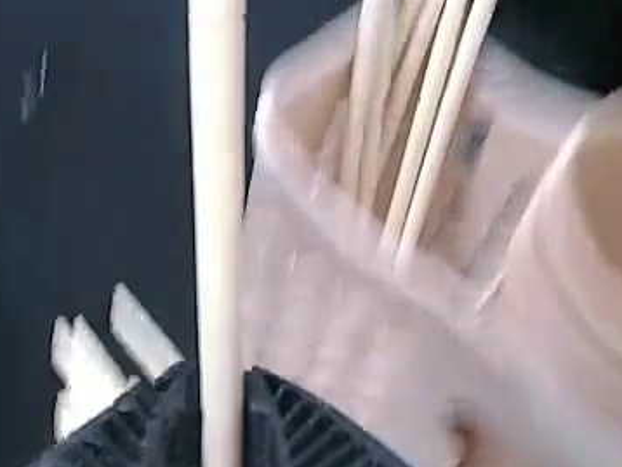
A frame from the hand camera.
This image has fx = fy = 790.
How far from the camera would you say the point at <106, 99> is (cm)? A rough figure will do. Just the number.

40

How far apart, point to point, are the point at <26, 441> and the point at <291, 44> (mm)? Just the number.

266

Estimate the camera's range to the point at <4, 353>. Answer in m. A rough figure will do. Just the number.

0.31

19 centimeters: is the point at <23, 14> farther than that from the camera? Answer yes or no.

yes

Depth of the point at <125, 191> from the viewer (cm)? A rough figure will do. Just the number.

37

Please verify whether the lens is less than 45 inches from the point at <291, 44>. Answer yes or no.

yes

